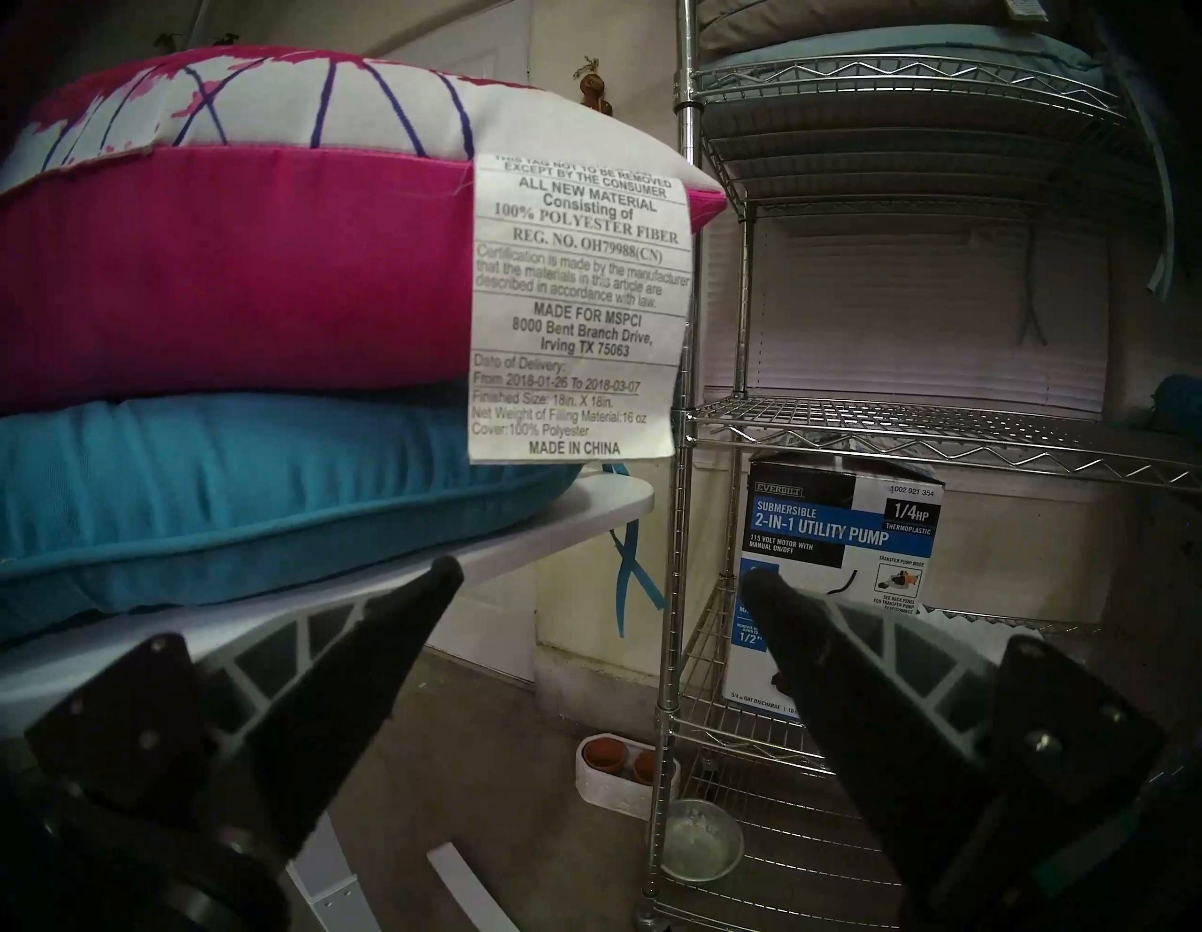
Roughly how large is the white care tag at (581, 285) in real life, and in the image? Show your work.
True size: about 9.2 cm
Opposite edges: (577, 461), (584, 166)
Size in pixels = sqrt((584 - 577)^2 + (461 - 166)^2) = 295 px
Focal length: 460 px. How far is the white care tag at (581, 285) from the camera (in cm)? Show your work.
Distance = focal length * true size / size in pixels = 460 * 9.2 / 295 = 14.3 cm
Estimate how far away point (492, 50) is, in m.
1.062
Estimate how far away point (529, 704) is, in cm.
134.4
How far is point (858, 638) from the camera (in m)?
0.073
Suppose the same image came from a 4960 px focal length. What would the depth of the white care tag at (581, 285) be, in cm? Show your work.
Distance = focal length * true size / size in pixels = 4960 * 9.2 / 295 = 154.7 cm
